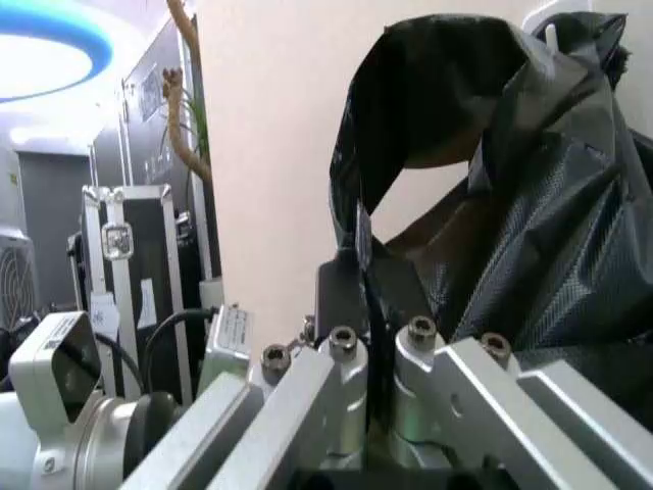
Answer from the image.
Q: Compute the depth of the spot at 165,258 in camera coordinates.
A: 104.1 centimetres
Q: From the camera's point of view, which is nearer: the spot at 150,160 or the spot at 435,178?
A: The spot at 435,178
Q: Could you check which is nearer to the camera, the spot at 264,339 or the spot at 81,430?
A: The spot at 81,430
Q: Compare the depth of the spot at 169,54 and the spot at 132,151; which is closer to the camera?
A: The spot at 169,54
Q: Between the spot at 435,178 and the spot at 81,430, what's the distance?
A: 35.6 centimetres
Q: I'd like to know the distance between the spot at 264,339 and the spot at 169,54.
A: 130.5 centimetres
